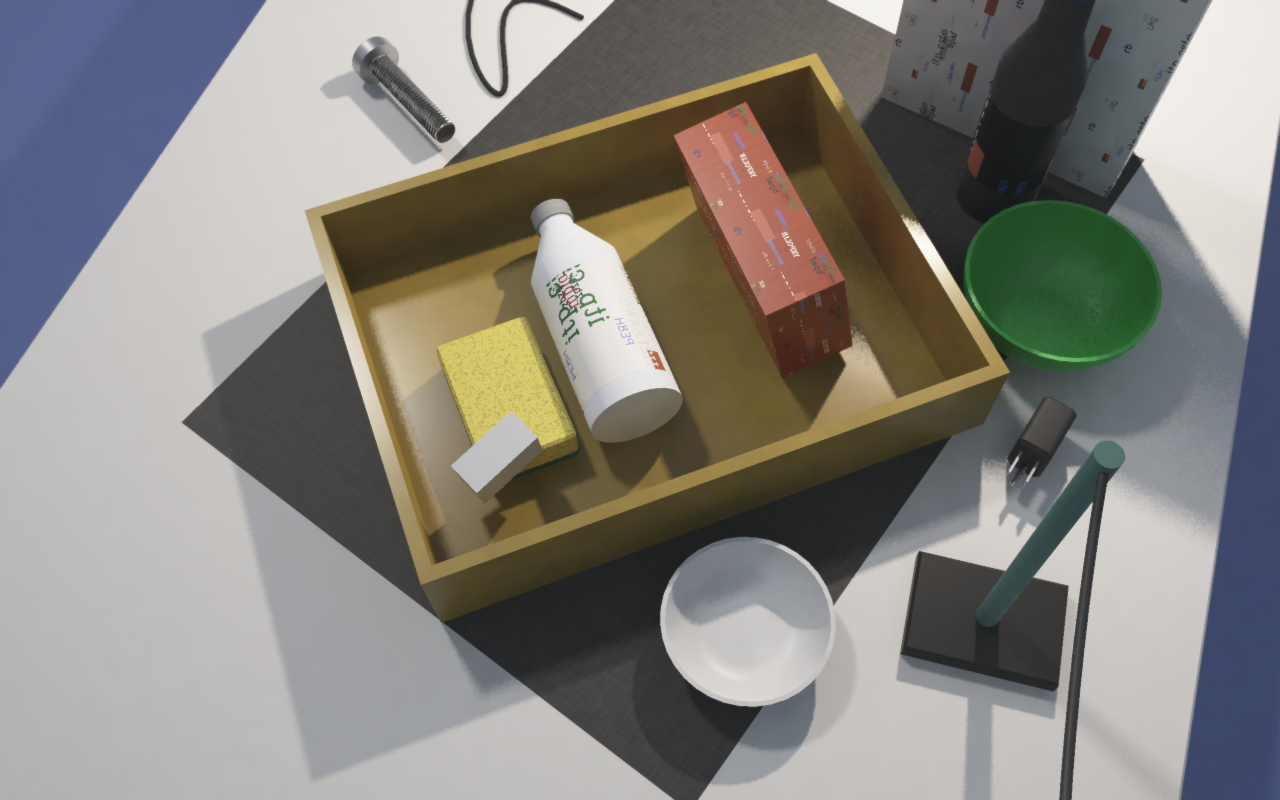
(1) The bolt at 386,72 is less than 70 inches from camera, true?
Solution: Yes
(2) What depth would a depth sensor at the camera report for the bottle at 600,330?
Solution: That's 32.2 inches.
(3) Checking: how far is the block at 497,457 from my camera right now?
Solution: Close to 30.7 inches.
(4) Compared to the box at 766,240, how much farther from the lens is pixel 145,249?
Solution: I'd say 5.3 inches.
(5) Tell me the distance from the viewpoint to pixel 1006,76.
Solution: Close to 32.3 inches.
